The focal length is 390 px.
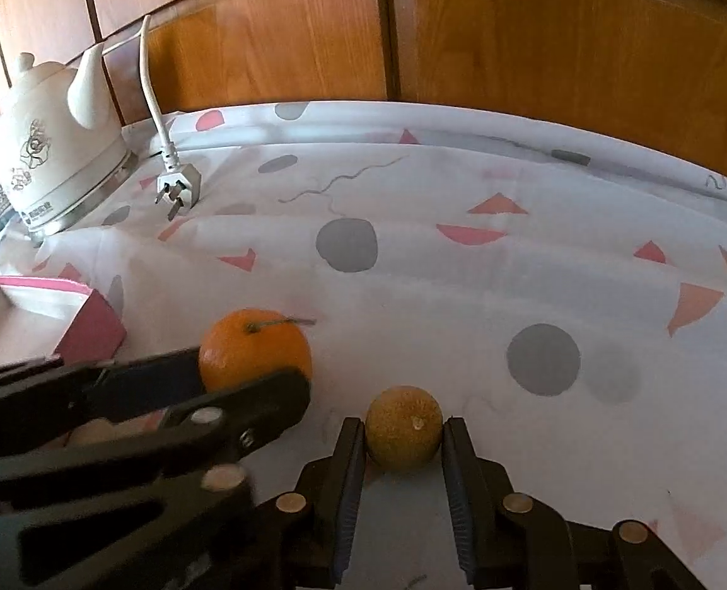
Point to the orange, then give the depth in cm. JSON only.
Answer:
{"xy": [253, 348], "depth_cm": 12.1}

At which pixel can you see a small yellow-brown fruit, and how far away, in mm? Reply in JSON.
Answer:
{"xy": [404, 427], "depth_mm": 104}

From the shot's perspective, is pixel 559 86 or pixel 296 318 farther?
pixel 559 86

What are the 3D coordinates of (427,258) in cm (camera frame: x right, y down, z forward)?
(2.7, -1.6, 16.4)

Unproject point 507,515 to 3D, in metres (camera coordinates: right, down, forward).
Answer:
(0.029, 0.045, 0.066)

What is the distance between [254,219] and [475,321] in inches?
5.00

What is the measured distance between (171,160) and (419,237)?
0.191m

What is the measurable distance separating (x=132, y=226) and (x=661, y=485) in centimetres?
33.5

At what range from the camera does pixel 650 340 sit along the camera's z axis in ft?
0.432

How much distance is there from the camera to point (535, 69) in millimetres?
224

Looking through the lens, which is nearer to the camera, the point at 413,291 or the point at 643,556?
the point at 643,556

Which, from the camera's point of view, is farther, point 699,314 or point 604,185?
point 604,185

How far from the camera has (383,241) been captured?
16.9cm

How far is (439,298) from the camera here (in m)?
0.163

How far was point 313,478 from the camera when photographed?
86 mm

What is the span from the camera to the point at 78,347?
0.453 feet

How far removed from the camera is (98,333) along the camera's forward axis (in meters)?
0.149

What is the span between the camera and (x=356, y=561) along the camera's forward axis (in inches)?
3.81

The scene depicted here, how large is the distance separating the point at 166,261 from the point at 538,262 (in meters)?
0.185

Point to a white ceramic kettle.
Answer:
[57, 156]
